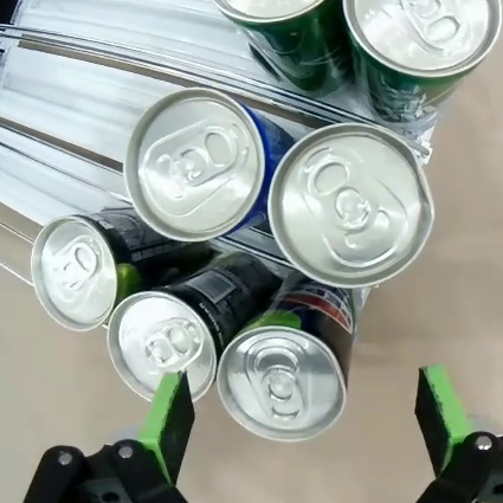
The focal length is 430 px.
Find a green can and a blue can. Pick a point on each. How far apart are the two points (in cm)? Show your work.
Green can: pixel (423, 15), depth ≈ 11.9 cm
Blue can: pixel (204, 155), depth ≈ 13.6 cm
Difference across the image ≈ 8.3 cm
Depth difference = 13.6 − 11.9 = 1.7 cm
Total distance = √(difference across the image² + depth difference²) = √(8.3² + 1.7²) = 8.5 cm
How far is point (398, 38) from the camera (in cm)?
12.1
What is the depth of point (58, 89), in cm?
28.7
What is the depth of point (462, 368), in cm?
27.6
